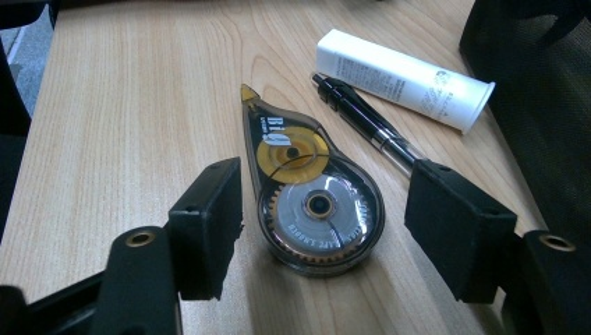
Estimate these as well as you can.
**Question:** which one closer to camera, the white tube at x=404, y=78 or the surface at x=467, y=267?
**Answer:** Going with the surface at x=467, y=267.

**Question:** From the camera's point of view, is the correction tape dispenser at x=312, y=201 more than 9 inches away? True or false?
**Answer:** false

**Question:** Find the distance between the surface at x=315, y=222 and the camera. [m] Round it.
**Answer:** Somewhere near 0.11 metres.

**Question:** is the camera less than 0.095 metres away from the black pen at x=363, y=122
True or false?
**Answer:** false

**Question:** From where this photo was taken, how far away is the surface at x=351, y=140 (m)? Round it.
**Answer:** Its depth is about 0.15 metres.

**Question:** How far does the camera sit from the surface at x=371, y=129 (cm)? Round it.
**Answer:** The depth is 15 centimetres.

